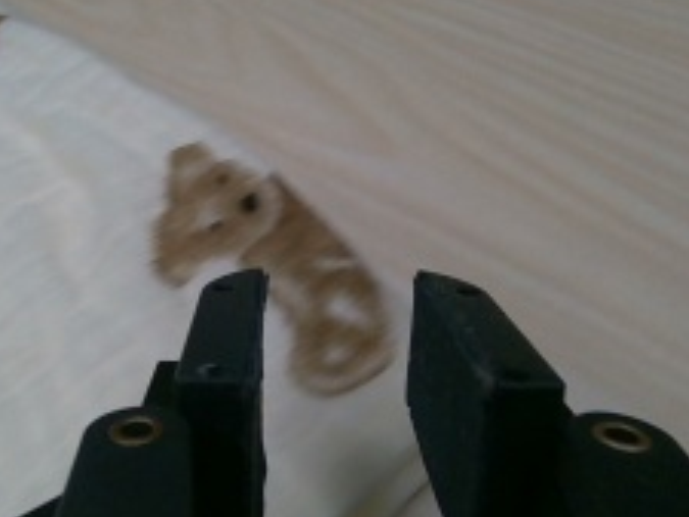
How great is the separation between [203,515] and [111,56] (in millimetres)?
178

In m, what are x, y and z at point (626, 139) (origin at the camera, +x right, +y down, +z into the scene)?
(0.077, -0.033, 0.194)

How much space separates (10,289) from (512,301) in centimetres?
12.4

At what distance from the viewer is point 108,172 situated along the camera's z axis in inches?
7.18

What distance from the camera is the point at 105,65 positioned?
0.684 ft

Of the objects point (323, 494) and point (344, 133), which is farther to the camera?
point (344, 133)

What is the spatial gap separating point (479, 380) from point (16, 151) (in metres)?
0.165

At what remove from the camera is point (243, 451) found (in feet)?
0.236

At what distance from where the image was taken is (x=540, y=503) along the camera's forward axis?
0.237 feet

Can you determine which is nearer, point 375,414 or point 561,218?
point 375,414

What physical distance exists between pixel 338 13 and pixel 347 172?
71mm

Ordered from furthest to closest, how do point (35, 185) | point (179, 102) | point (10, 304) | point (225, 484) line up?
1. point (179, 102)
2. point (35, 185)
3. point (10, 304)
4. point (225, 484)

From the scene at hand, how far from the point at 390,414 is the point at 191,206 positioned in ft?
0.251

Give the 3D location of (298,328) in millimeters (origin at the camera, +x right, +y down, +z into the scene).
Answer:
(-11, 17, 156)

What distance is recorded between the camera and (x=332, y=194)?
0.591ft

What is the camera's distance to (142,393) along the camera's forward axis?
14.6 cm

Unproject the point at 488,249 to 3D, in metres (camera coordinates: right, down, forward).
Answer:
(0.035, -0.002, 0.171)

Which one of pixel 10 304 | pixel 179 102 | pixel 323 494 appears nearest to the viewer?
pixel 323 494

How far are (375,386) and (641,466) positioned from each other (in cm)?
8.7

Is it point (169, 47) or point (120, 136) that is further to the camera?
point (169, 47)

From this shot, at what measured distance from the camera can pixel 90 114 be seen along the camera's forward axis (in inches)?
7.69

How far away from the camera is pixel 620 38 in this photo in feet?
0.719

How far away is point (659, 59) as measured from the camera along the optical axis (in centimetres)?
21.4
